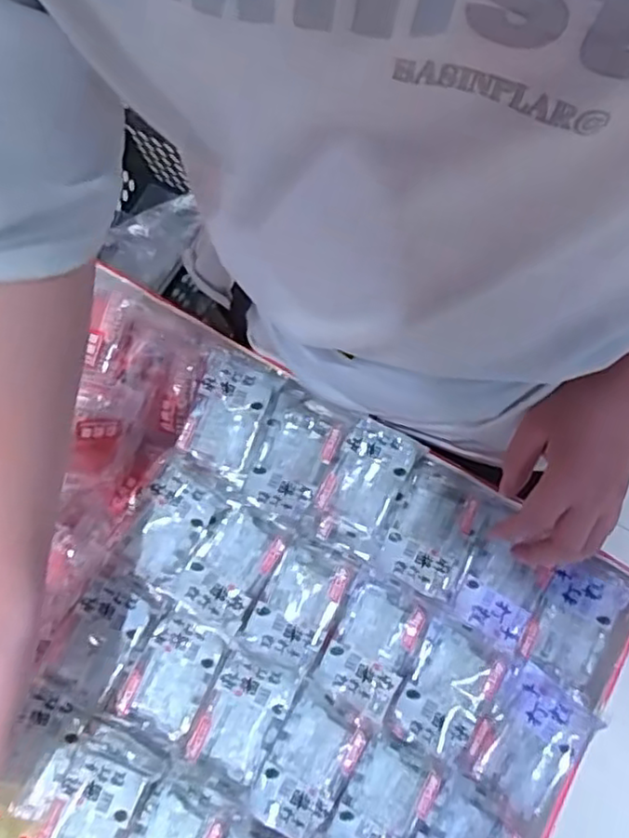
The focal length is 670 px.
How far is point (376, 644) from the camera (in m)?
0.536
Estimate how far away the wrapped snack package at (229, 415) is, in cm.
58.1
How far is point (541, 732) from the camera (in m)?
0.513
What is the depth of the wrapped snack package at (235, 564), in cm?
55.3
